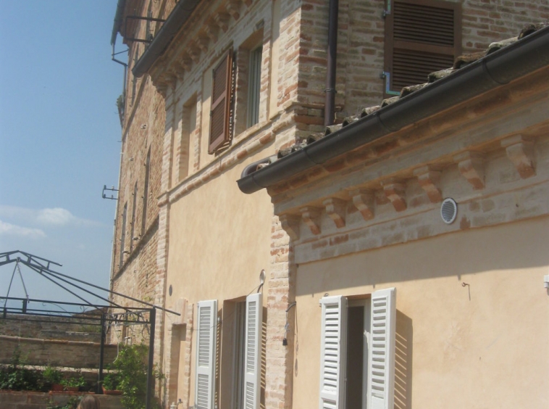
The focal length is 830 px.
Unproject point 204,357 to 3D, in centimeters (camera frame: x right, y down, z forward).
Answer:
(-88, 191, 1048)

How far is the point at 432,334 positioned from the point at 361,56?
12.8 feet

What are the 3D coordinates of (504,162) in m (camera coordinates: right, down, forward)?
(1.43, -0.26, 5.20)

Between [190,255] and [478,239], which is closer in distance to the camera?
[478,239]

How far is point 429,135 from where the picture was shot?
567 centimetres

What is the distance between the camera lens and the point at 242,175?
886 cm

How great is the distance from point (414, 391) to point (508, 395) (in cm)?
104

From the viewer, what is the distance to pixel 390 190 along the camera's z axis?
20.3ft

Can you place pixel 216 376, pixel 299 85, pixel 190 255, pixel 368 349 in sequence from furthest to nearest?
pixel 190 255, pixel 216 376, pixel 299 85, pixel 368 349

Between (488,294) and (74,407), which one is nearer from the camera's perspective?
(488,294)

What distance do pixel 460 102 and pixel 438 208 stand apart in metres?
1.02

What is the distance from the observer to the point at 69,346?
15.8 meters

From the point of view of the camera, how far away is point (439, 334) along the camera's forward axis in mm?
5625

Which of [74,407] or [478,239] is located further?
[74,407]

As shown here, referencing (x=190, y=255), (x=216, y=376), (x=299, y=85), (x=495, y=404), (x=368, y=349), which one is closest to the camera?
(x=495, y=404)

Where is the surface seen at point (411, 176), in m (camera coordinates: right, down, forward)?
(0.99, -0.20, 6.07)

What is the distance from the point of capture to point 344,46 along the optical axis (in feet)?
28.3

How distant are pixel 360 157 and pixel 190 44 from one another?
6.18 metres

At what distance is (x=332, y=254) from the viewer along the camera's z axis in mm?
7230

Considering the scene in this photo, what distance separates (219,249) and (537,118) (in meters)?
6.26

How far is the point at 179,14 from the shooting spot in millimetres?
11430

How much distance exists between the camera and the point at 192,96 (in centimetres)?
1259

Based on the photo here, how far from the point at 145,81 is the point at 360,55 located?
15.0 meters
